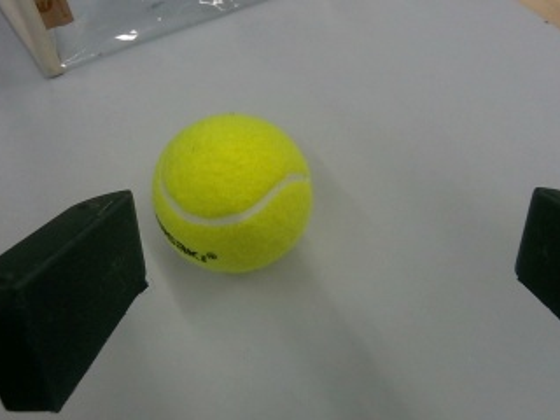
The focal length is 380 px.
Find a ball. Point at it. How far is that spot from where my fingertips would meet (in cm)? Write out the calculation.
Where the fingertips would meet: at (332, 231), depth ≈ 11.2 cm
Ball: at (231, 191), depth ≈ 13.3 cm
Forward = object depth - fingertip depth = 13.3 - 11.2 = 2.1 cm
Right of the fingertips ≈ -3.3 cm
Down from the fingertips ≈ -1.3 cm
Total distance = √(forward² + right² + down²) = √(2.1² + (-3.3)² + (-1.3)²) = 4.1 cm
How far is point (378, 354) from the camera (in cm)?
16.4
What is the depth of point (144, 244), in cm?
18.5
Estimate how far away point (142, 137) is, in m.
0.218
